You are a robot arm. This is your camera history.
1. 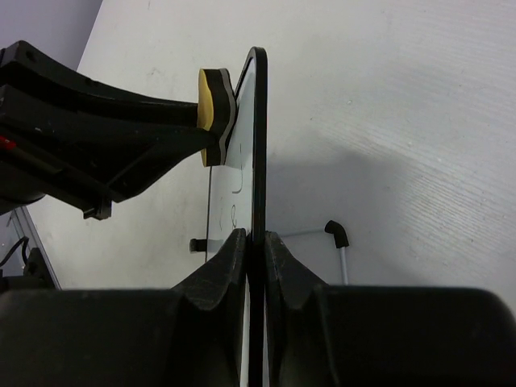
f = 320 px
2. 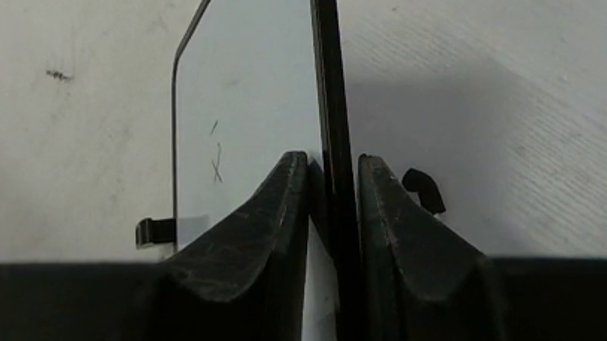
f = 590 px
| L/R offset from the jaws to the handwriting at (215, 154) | Left by 4.6 cm. |
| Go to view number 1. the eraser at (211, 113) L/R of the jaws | Left. |
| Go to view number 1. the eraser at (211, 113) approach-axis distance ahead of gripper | 8.0 cm. |
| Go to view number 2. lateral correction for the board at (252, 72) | Left. |
